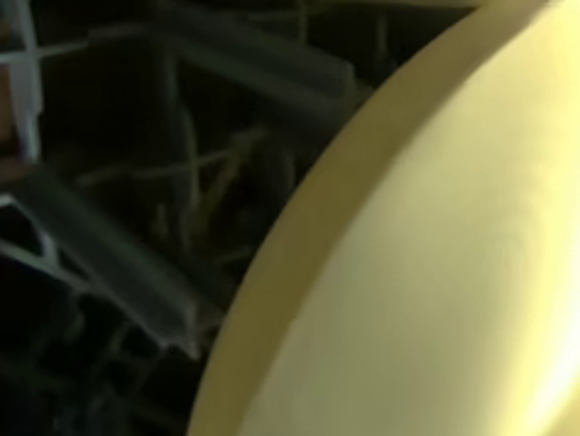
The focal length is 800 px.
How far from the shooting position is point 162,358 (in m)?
0.26

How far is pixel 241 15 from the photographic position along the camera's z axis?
8.98 inches

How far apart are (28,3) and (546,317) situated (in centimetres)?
15.6

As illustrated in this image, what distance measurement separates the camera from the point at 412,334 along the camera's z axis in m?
0.18

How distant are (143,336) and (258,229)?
0.160 feet

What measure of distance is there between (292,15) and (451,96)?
0.418ft

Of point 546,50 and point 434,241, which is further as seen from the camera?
point 434,241

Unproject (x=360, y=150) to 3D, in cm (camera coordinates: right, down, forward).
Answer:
(1.2, -1.1, 12.6)

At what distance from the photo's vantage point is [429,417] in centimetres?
20.1

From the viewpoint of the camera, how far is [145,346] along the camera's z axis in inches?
9.82

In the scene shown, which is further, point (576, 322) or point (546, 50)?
point (576, 322)

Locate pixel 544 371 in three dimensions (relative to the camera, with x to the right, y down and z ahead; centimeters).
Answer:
(7.4, 4.4, 22.7)

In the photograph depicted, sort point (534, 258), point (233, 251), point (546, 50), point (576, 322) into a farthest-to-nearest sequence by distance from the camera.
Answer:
point (233, 251) > point (576, 322) > point (534, 258) > point (546, 50)

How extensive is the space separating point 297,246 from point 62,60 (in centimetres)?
11.2

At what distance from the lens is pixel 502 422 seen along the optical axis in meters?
0.23

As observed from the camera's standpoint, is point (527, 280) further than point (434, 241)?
Yes

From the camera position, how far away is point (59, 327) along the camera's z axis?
0.23m

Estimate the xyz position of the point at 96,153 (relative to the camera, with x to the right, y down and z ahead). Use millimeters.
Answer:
(-51, -18, 226)

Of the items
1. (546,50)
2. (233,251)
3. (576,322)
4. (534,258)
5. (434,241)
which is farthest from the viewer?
(233,251)

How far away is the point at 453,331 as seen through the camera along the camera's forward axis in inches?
7.49

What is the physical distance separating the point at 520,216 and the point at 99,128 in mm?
115

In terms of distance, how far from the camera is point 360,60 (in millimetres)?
266
